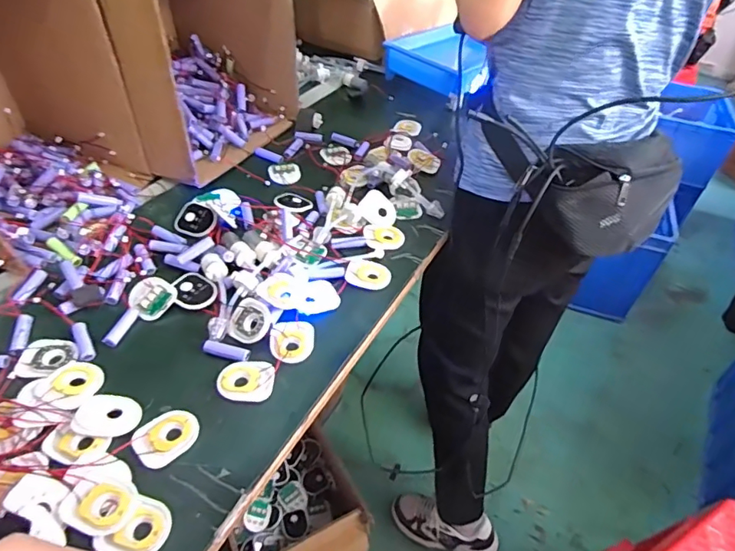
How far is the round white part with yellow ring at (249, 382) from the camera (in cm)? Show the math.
Edges: (215, 382), (274, 382)
Physical size: about 6.3 cm
Size in the image = 274 - 215 = 59 px
Focal length: about 500 px
Distance from the camera = focal length * physical size / size in the image = 500 * 6.3 / 59 = 53.4 cm
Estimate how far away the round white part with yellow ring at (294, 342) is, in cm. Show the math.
Edges: (269, 342), (314, 342)
Physical size: about 5.3 cm
Size in the image = 314 - 269 = 45 px
Distance from the camera = focal length * physical size / size in the image = 500 * 5.3 / 45 = 58.9 cm
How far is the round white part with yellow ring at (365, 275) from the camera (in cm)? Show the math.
Edges: (346, 268), (390, 281)
Physical size: about 6.2 cm
Size in the image = sqrt((390 - 346)^2 + (281 - 268)^2) = 46 px
Distance from the camera = focal length * physical size / size in the image = 500 * 6.2 / 46 = 67.4 cm
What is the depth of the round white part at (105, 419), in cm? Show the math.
Edges: (73, 414), (141, 418)
Physical size: about 6.8 cm
Size in the image = sqrt((141 - 73)^2 + (418 - 414)^2) = 68 px
Distance from the camera = focal length * physical size / size in the image = 500 * 6.8 / 68 = 50.0 cm
